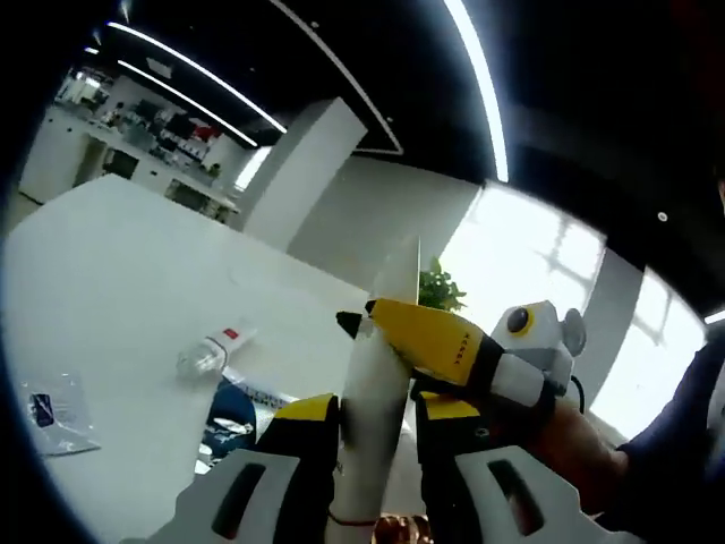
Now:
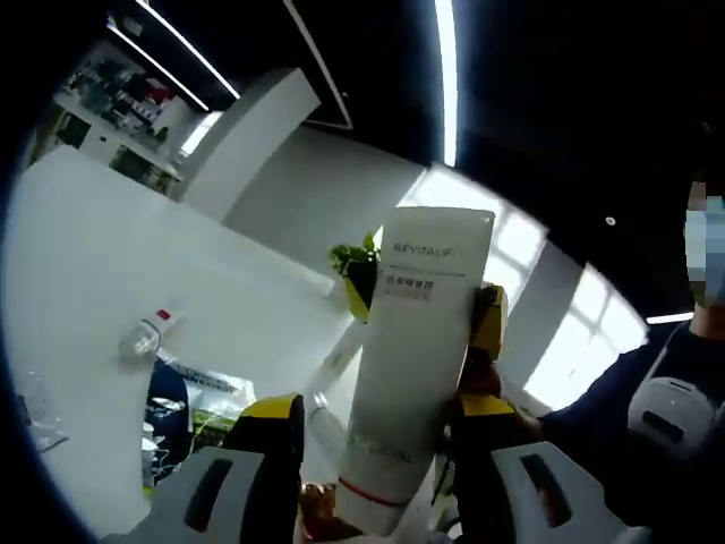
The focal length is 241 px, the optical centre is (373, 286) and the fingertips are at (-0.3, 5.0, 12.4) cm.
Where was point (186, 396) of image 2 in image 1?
[254, 419]
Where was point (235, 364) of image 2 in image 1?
[310, 388]
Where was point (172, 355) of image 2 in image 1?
[240, 375]
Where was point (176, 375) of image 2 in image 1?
[243, 396]
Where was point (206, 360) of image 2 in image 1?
[280, 383]
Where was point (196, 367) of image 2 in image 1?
[267, 390]
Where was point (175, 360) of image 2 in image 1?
[243, 381]
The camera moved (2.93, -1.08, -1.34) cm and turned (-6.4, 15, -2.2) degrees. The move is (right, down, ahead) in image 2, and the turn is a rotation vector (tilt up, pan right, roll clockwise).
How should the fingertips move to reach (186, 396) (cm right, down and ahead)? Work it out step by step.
Same point in image 1: (254, 419)
Lens distortion: too large to triangulate
Estimated depth: about 15.0 cm
Right of the camera: about -16.8 cm
Down from the camera: about 9.8 cm
From the fingertips = (right, down, depth) - fingertips = (-16.8, 9.8, 15.0) - (-0.3, 5.0, 12.4) = (-16.5, 4.8, 2.6) cm
If I closed now, would that point be between the fingertips? no
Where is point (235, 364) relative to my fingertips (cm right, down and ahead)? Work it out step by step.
Same point in image 1: (310, 388)
Lens distortion: too large to triangulate
Estimated depth: about 25.4 cm
Right of the camera: about -17.3 cm
Down from the camera: about 9.7 cm
From the fingertips = (right, down, depth) - fingertips = (-17.3, 9.7, 25.4) - (-0.3, 5.0, 12.4) = (-17.0, 4.7, 13.0) cm
If I closed now, would that point be between the fingertips? no
